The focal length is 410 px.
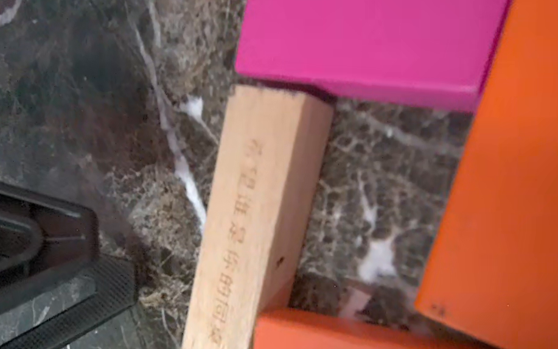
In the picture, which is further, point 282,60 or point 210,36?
point 210,36

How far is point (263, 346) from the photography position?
0.313 feet

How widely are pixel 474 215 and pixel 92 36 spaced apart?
173mm

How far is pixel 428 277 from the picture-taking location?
7.5cm

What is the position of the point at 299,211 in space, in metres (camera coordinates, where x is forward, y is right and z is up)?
(0.105, 0.005, -0.009)

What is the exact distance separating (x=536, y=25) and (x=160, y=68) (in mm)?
119

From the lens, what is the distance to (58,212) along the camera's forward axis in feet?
0.350

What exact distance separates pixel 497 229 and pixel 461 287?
0.036 ft

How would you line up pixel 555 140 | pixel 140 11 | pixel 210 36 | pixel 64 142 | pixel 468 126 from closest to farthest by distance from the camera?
pixel 555 140 → pixel 468 126 → pixel 210 36 → pixel 140 11 → pixel 64 142

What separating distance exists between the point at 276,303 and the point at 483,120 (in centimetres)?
6.2

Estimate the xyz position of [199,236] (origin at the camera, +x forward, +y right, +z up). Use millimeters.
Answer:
(135, -27, -20)

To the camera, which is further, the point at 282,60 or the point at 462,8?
the point at 282,60

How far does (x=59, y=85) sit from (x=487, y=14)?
18.9 centimetres

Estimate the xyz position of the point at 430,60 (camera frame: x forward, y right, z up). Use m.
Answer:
(0.082, 0.028, 0.018)

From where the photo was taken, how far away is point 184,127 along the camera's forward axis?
0.475ft

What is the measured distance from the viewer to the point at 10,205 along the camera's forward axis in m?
0.105

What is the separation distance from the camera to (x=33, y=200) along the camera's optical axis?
10.5cm

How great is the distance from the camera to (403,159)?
3.81 inches

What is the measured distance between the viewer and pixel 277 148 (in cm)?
10.1

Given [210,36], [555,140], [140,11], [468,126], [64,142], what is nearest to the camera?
[555,140]

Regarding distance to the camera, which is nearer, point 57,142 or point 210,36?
point 210,36

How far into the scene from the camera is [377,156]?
101 millimetres
